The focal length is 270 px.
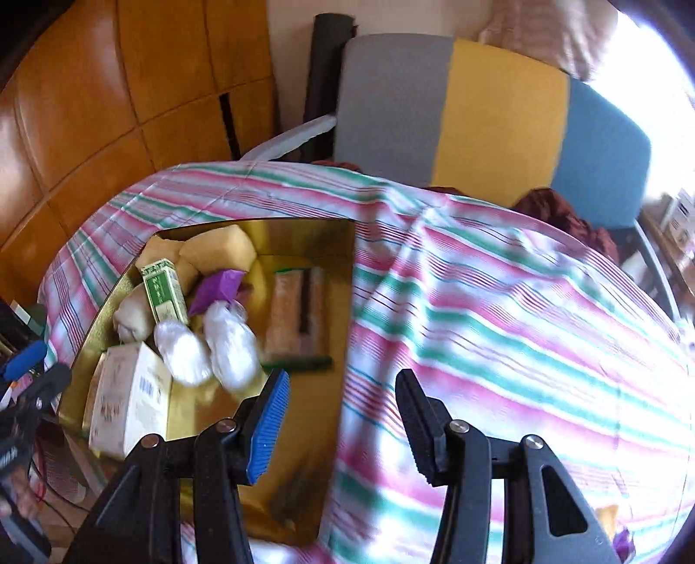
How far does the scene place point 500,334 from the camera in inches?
9.09

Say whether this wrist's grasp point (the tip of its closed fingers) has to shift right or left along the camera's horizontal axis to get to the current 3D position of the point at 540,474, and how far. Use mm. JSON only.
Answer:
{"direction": "right", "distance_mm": 55}

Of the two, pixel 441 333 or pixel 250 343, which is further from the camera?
pixel 441 333

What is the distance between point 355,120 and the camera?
77.3 centimetres

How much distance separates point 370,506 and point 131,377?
0.201 metres

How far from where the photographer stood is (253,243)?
29.8cm

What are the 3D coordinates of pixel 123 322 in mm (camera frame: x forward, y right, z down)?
(207, -225, 20)

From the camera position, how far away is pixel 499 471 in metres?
0.062

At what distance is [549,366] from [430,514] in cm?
18.6

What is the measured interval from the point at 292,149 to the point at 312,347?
27.51 inches

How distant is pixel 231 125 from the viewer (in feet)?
2.981

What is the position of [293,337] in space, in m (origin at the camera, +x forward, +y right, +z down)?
(0.217, -0.040, 0.029)

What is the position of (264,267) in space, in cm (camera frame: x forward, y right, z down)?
(29.9, -8.9, -4.2)

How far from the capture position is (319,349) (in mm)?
211

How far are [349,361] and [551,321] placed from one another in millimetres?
239

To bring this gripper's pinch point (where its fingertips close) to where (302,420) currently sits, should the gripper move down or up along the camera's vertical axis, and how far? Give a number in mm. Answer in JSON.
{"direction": "down", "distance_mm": 56}

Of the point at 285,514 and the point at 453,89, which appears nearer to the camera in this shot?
the point at 285,514

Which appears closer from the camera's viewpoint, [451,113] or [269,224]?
[269,224]

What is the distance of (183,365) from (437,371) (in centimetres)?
21.6

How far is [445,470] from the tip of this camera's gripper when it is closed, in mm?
74

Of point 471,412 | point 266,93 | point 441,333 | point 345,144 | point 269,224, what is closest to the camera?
point 471,412

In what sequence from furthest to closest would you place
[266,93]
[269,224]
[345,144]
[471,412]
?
[266,93]
[345,144]
[269,224]
[471,412]

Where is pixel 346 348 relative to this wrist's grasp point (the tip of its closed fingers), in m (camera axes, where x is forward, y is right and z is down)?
(0.101, 0.003, 0.003)

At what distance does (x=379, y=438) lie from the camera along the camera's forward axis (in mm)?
174

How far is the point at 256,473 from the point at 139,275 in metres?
0.316

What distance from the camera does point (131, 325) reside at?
0.687ft

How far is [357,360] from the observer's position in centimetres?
22.2
